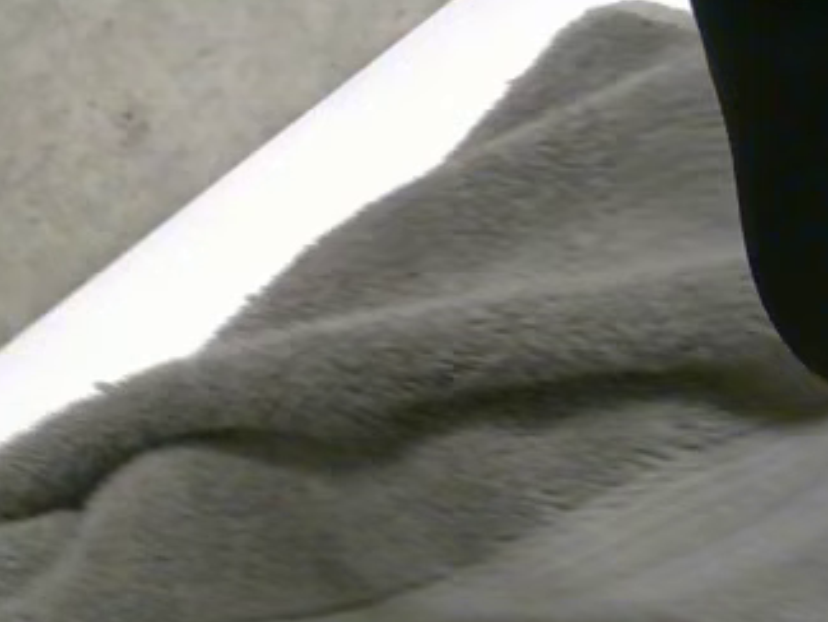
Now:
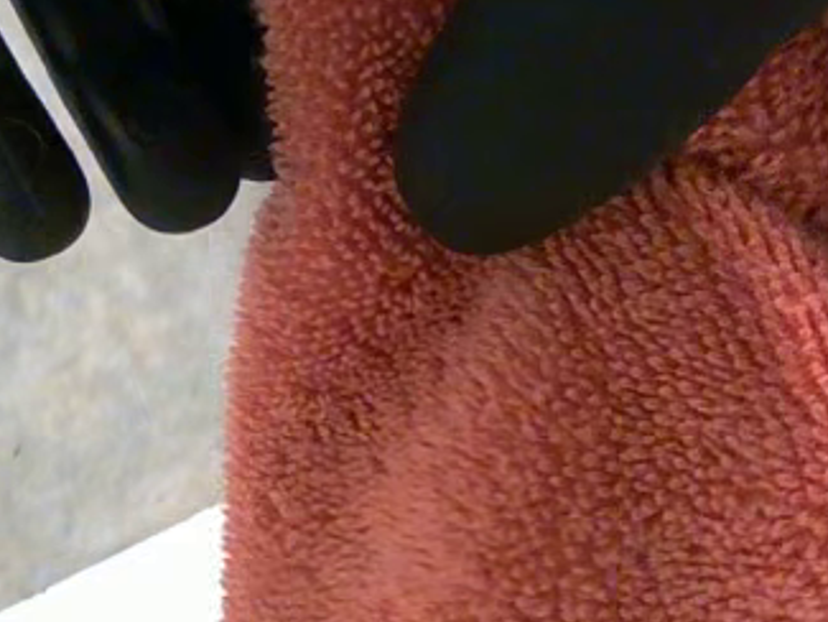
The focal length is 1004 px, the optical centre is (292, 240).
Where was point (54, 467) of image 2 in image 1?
out of view
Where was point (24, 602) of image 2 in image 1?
out of view
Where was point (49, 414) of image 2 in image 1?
out of view
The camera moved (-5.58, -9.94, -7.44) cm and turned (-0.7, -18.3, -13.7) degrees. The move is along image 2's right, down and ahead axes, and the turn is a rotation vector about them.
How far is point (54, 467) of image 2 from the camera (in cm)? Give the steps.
Match in image 1: out of view, so can't triangulate
Depth ≈ 69.2 cm
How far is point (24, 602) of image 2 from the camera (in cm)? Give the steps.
Match in image 1: out of view, so can't triangulate
Depth ≈ 69.0 cm
